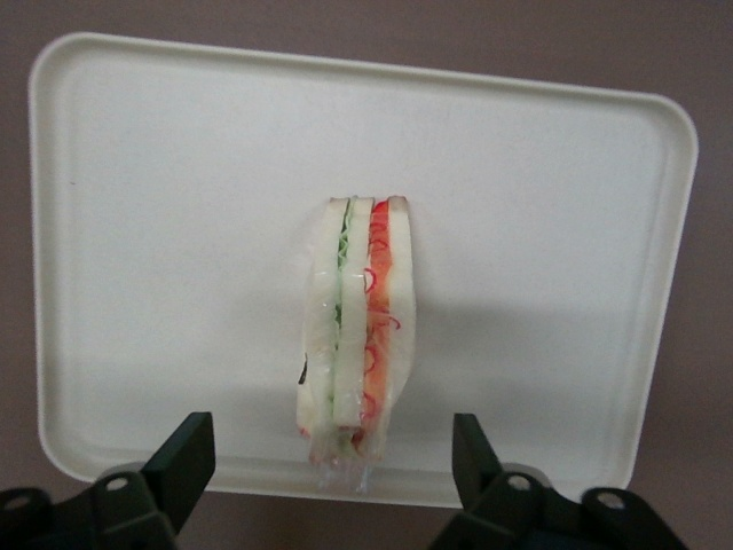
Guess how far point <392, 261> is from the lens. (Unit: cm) The camera is 22.1 cm from point <392, 261>.
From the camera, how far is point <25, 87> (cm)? Roughly 24.9 cm.
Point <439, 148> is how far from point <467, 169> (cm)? That's roughly 2.1 cm.
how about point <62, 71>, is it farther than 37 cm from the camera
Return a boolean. false
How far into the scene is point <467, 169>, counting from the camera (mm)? Approximately 261 mm.
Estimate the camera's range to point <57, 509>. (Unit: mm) The camera is 105 mm from point <57, 509>.
